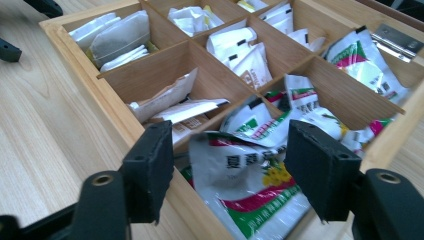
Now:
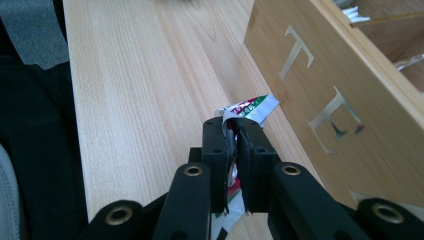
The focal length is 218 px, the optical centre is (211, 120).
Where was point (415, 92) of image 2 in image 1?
[134, 123]
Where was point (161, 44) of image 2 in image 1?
out of view
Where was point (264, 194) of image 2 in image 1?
on the gripper
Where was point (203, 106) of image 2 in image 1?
[35, 168]
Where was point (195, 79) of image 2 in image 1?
[26, 143]
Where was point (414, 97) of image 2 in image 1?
[132, 128]
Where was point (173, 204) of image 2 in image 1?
on the gripper
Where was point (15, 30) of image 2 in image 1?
out of view
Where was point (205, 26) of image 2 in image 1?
[37, 86]
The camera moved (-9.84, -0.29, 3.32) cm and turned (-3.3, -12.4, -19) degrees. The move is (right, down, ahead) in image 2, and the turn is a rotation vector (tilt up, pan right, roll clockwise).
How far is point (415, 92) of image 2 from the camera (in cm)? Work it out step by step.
In image 1: (134, 123)
Lens distortion: small
With the camera's turn undone = (134, 123) rotated by (3.3, 12.4, 19) degrees = (188, 94)
Shift in x = 188 - 415 = -227 px
Pixels from centre = 188 - 211 = -23 px
Depth = (focal length * move right - pixels from centre * move ahead) / shift = (218 * (-9.84) - (-23) * 3.32) / (-227) = (-2145.12 - (-76.36)) / (-227) = -2068.76 / (-227) = 9.1 cm
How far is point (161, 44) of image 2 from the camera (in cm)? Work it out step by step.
In image 1: out of view, so can't triangulate
Depth by eye: about 19.7 cm
